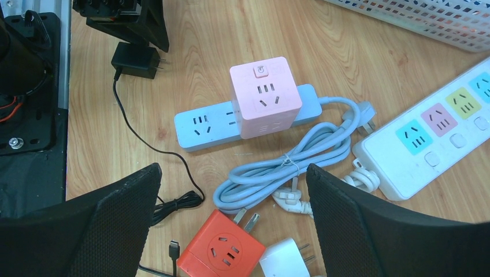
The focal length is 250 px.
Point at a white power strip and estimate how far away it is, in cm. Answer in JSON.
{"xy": [420, 143], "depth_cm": 28.7}
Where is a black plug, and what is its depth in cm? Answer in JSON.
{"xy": [135, 57], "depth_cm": 31.6}
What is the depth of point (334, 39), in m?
0.362
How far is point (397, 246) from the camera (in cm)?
6.2
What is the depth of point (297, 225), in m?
0.285
